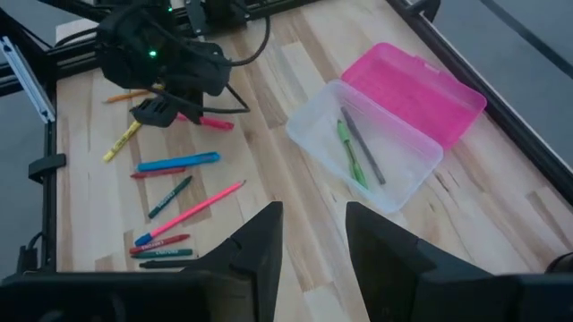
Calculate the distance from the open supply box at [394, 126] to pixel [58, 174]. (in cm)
56.3

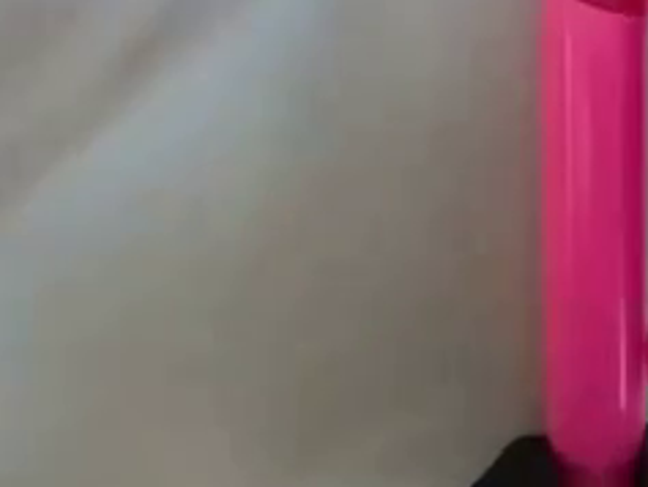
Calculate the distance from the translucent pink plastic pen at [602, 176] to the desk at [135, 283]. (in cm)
5.0

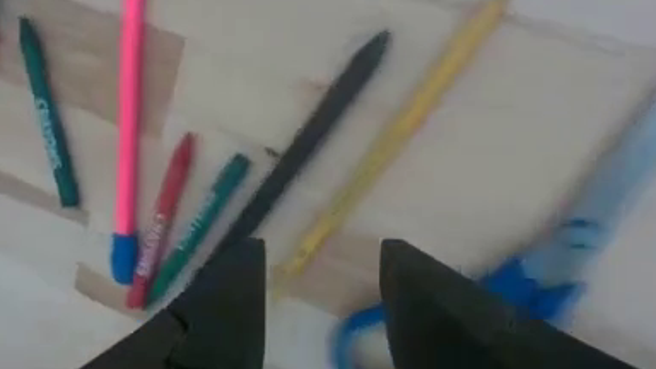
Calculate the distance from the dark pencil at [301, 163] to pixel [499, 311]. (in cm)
15.0

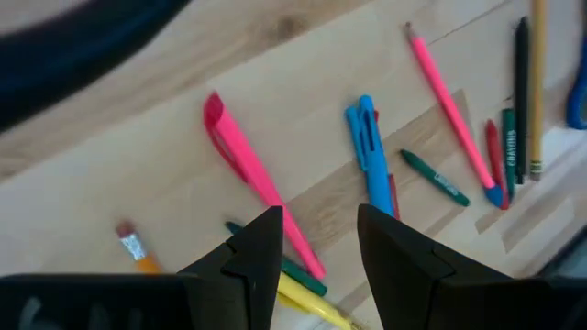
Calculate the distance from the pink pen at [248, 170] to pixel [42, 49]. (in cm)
11.0

